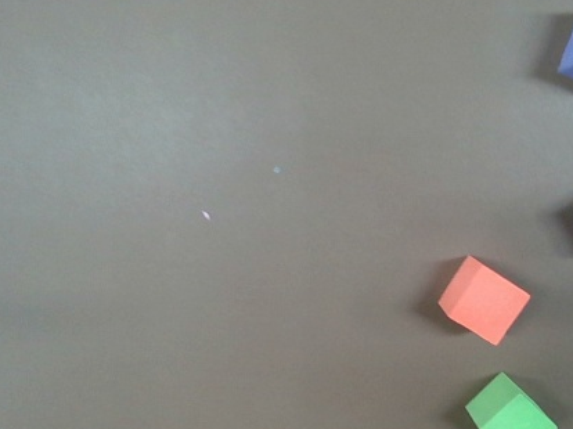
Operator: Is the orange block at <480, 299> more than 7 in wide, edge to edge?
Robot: No.
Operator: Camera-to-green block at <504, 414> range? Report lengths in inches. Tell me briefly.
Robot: 22.1 in or so.
